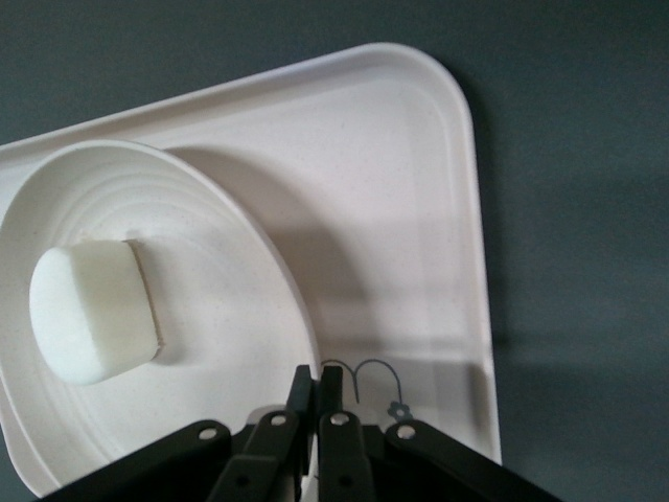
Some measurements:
Operator: Estimate the camera's range to the plate at (240,303). Use cm.
Robot: 18.2 centimetres
Operator: Give a pixel on any tray, and its distance along the optical axis in cm.
Robot: (418,209), 15.3 centimetres
Operator: Give the pixel coordinates of the bun.
Robot: (90,311)
Operator: Checking: how far is the surface at (325,115) from my camera right now (cm)?
Robot: 15.9 centimetres
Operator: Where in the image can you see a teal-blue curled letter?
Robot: teal-blue curled letter not visible
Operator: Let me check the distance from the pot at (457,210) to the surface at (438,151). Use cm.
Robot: pot not visible
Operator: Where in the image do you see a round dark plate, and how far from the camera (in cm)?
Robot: can't see any round dark plate
